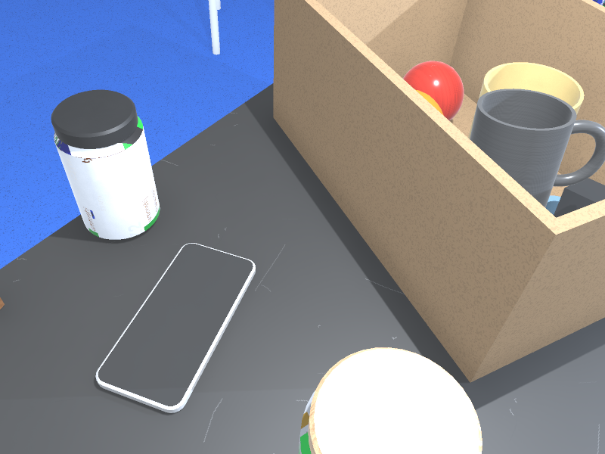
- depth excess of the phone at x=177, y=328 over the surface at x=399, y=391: 179 mm
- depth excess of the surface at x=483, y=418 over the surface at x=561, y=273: 58 mm
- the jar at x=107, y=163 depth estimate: 427 mm
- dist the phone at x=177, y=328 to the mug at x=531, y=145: 301 mm
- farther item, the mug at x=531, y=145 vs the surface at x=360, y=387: the mug at x=531, y=145
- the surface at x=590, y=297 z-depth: 401 mm
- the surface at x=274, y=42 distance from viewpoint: 570 mm
